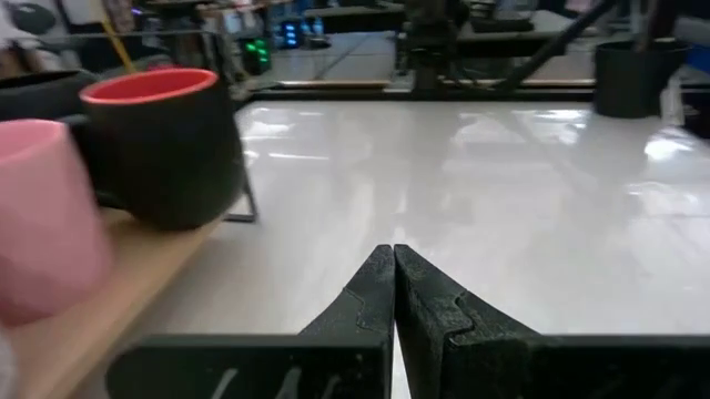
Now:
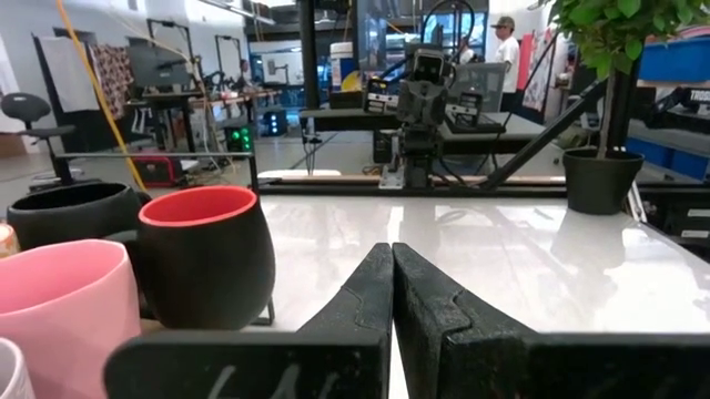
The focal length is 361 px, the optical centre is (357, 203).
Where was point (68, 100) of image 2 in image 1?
[76, 11]
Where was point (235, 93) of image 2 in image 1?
[248, 0]
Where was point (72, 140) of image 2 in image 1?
[88, 57]
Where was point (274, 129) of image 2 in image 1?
[291, 40]
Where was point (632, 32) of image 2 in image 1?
out of view
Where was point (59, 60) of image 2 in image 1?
out of view
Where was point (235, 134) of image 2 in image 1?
[250, 46]
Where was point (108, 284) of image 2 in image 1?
[38, 160]
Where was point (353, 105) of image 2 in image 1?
[364, 2]
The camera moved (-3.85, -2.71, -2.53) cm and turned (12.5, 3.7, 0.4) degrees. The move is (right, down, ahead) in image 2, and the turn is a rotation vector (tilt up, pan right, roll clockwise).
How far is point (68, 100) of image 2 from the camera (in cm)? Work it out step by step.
Same point in image 1: (76, 11)
Lens distortion: small
Corrected for the turn = (76, 11) rotated by (-12.5, -3.7, -0.4) degrees = (62, 98)
Parallax in x = 62 − 68 = -6 px, too small to triangulate
Depth ≈ 341.3 cm
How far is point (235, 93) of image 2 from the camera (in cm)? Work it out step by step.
Same point in image 1: (248, 0)
Lens distortion: small
Corrected for the turn = (248, 0) rotated by (-12.5, -3.7, -0.4) degrees = (232, 91)
Parallax in x = 232 − 235 = -3 px, too small to triangulate
Depth ≈ 397.9 cm
